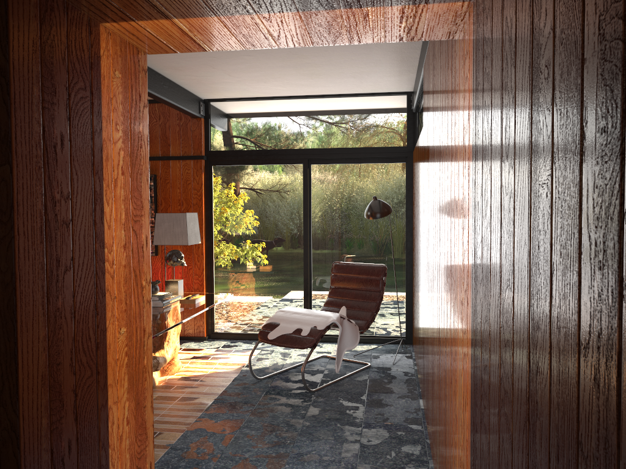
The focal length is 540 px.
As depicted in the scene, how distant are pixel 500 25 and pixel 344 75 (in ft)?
12.5

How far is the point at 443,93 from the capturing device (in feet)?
7.72

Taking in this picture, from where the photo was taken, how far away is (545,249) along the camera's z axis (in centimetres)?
81

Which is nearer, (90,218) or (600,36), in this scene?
(600,36)

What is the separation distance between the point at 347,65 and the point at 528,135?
3.79m

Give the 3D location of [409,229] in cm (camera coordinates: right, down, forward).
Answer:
(99, -5, 551)

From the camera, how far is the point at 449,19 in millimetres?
1649

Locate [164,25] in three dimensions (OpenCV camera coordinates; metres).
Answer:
(-0.46, -0.65, 1.69)

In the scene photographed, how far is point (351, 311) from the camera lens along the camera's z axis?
4.92 metres

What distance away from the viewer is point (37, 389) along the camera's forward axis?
4.51 feet

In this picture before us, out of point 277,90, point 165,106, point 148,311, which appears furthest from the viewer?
point 165,106

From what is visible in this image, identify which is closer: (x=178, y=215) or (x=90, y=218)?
(x=90, y=218)

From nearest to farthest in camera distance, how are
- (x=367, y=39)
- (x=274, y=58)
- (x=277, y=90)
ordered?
(x=367, y=39) → (x=274, y=58) → (x=277, y=90)

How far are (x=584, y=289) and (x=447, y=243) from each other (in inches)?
61.0

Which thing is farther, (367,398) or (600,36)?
(367,398)

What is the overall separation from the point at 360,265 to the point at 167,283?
69.0 inches

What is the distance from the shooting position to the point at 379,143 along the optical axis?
5.54 meters

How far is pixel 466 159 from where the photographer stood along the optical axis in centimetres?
165

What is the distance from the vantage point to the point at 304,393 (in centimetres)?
408

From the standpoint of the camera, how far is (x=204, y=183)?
19.0 ft

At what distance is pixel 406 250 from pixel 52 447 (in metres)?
4.48

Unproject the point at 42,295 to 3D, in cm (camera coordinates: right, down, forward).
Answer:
(-70, 16, 139)

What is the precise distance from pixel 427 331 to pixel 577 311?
283 cm
